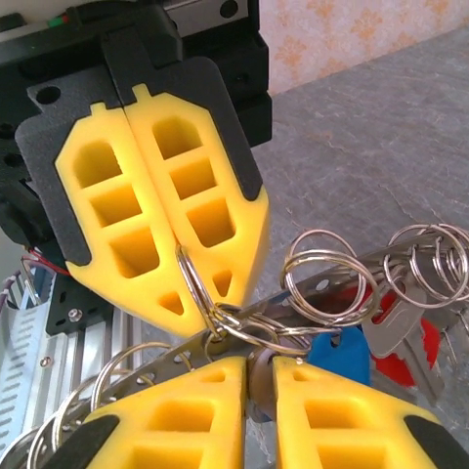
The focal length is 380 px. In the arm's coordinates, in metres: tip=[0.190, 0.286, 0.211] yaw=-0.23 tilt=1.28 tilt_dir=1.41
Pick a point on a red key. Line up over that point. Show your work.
Red key: at (402, 363)
Going straight down, the gripper lands at: (262, 375)
Offset right in the picture ≈ 0.037 m
Offset up in the picture ≈ 0.015 m
Picture right, in the arm's axes = (cos(yaw), sin(yaw)) = (cos(-0.23), sin(-0.23)) = (0.974, -0.228)
Picture up, in the arm's axes = (-sin(yaw), cos(yaw)) = (0.228, 0.974)
Move = offset right × picture right + offset up × picture up = 0.037 × (0.974, -0.228) + 0.015 × (0.228, 0.974) = (0.039, 0.006) m
Target = tip + move = (0.190, 0.286) + (0.039, 0.006) = (0.229, 0.292) m
Distance to move = √(0.039² + 0.006²) = 0.039 m
Lined up to begin with (within 0.02 m)? 0.039 ≥ 0.02, so no
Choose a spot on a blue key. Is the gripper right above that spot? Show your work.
Blue key: at (343, 354)
Going straight down, the gripper lands at: (262, 375)
Offset right in the picture ≈ 0.020 m
Offset up in the picture ≈ 0.008 m
Picture right, in the arm's axes = (cos(yaw), sin(yaw)) = (cos(-0.23), sin(-0.23)) = (0.974, -0.228)
Picture up, in the arm's axes = (-sin(yaw), cos(yaw)) = (0.228, 0.974)
Move = offset right × picture right + offset up × picture up = 0.020 × (0.974, -0.228) + 0.008 × (0.228, 0.974) = (0.021, 0.003) m
Target = tip + move = (0.190, 0.286) + (0.021, 0.003) = (0.211, 0.289) m
Distance to move = √(0.021² + 0.003²) = 0.021 m
Lined up (within 0.02 m)? 0.021 ≥ 0.02, so no
